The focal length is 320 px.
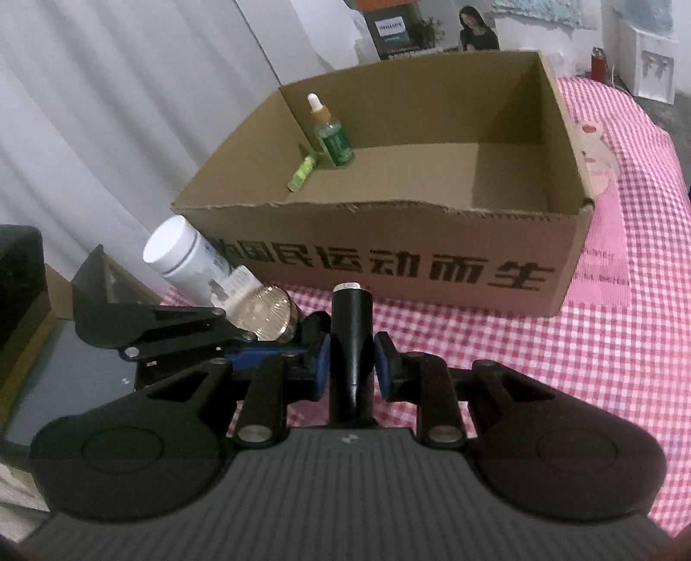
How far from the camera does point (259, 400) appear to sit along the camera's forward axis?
0.069 m

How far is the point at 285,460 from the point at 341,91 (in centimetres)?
38.2

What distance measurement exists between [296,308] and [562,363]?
0.209m

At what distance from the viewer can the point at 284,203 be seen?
0.633 ft

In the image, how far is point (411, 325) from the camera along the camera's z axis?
240mm

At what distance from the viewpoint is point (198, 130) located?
1.090 metres

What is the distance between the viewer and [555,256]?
144mm

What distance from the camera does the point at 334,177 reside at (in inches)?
15.52

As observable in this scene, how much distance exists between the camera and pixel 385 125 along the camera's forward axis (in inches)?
14.25

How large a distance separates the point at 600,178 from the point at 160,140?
1.281m

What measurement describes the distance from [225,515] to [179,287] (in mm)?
270

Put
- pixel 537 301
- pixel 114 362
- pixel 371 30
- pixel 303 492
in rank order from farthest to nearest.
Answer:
pixel 371 30
pixel 537 301
pixel 114 362
pixel 303 492

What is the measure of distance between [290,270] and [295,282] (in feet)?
0.080

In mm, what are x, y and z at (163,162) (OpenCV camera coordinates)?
(-724, -397, 1014)

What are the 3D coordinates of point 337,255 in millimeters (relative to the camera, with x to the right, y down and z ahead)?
(-12, -9, 226)

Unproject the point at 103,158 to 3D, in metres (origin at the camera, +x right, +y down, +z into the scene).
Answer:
(-0.874, -0.381, 0.817)

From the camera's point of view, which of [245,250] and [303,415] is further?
[245,250]

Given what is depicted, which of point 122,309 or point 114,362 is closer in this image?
point 114,362

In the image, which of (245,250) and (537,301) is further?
(245,250)

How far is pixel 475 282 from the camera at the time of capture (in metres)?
0.192

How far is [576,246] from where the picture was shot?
0.438 feet

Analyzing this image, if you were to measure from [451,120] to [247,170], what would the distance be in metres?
0.238

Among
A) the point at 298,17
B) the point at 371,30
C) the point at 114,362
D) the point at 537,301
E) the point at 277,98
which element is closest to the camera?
the point at 114,362
